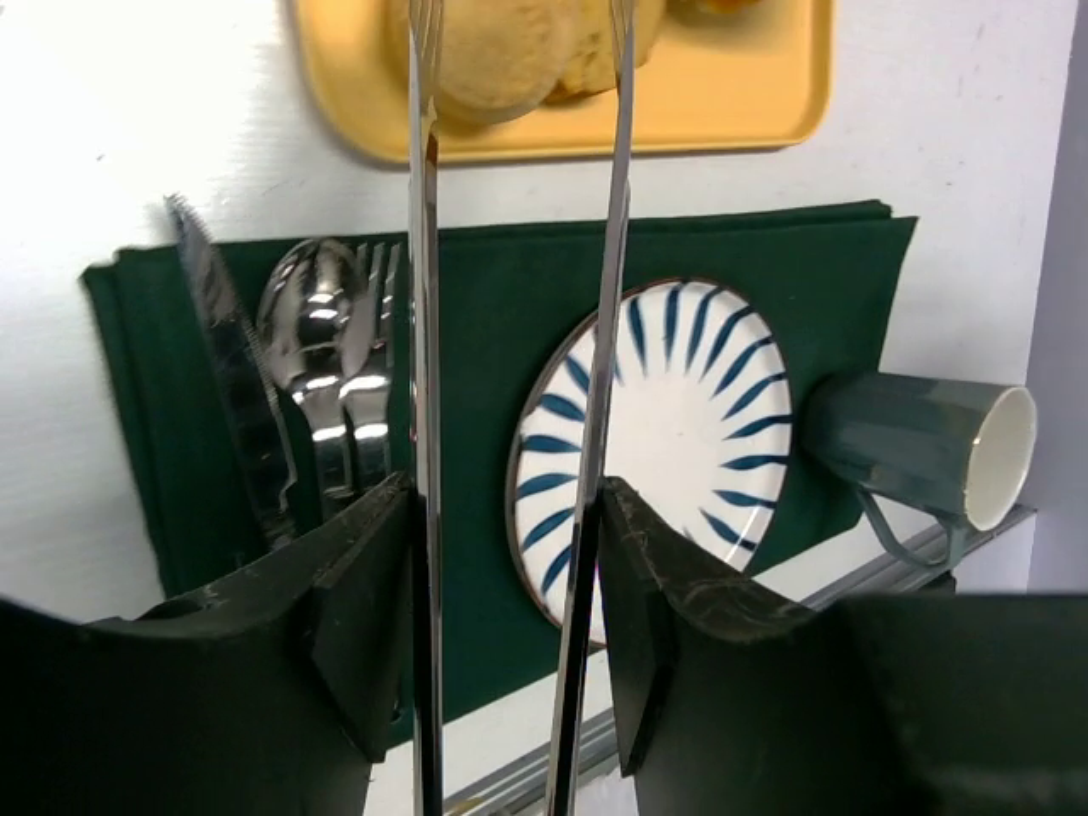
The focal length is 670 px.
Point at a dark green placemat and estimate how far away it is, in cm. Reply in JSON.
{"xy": [818, 271], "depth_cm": 40.7}
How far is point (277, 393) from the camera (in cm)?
24.5
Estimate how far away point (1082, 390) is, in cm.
66.3
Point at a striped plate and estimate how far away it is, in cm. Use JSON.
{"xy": [701, 420], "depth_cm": 38.1}
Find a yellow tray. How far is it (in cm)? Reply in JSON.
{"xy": [735, 80], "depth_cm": 36.0}
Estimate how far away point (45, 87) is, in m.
0.204
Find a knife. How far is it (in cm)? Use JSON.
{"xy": [247, 395], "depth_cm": 23.9}
